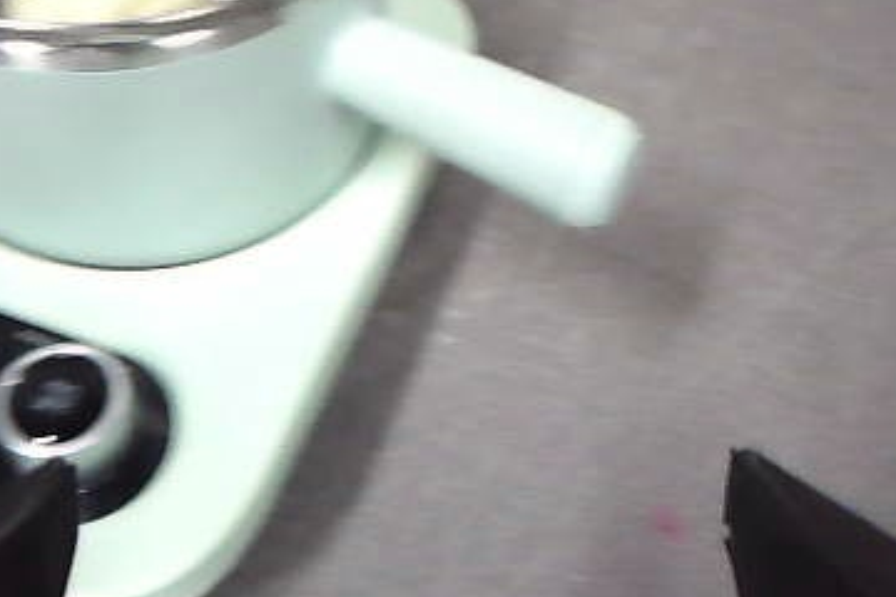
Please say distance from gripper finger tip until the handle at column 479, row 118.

16.9 cm, roughly.

